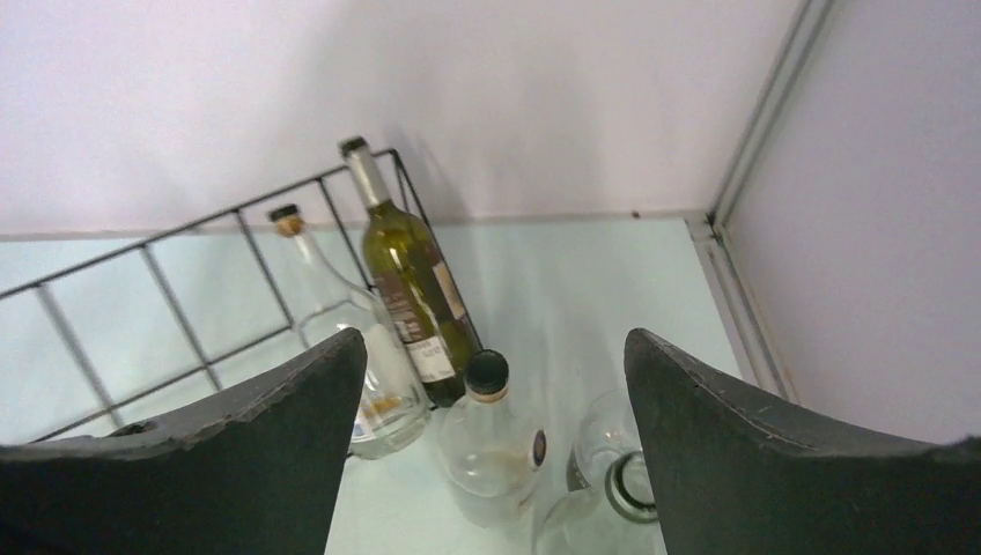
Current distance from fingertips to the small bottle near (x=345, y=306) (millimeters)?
379 millimetres
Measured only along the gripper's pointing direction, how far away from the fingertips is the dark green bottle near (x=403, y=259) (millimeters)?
247 millimetres
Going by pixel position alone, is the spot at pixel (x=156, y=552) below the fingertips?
yes
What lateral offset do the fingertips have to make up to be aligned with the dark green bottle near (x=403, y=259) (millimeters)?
90 millimetres to the left
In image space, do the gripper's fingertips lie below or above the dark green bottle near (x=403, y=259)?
below
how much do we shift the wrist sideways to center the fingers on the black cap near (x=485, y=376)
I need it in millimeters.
5 millimetres to the left
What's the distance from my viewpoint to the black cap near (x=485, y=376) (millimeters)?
312 millimetres
